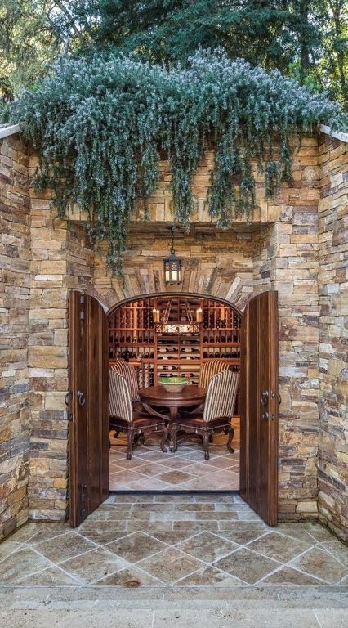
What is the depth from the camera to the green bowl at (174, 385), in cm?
599.2
